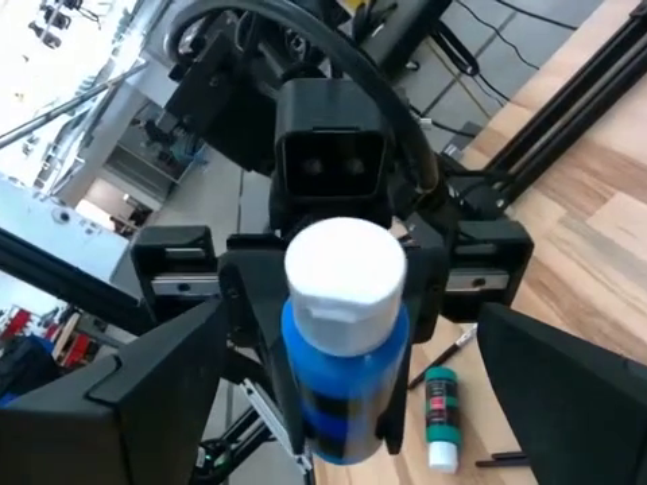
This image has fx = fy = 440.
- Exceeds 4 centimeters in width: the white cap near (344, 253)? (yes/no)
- no
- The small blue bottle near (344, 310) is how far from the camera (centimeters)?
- Close to 8.9 centimeters.
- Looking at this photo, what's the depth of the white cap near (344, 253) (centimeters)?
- Approximately 9.6 centimeters.
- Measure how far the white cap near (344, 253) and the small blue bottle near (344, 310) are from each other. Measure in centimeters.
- approx 1.3 centimeters
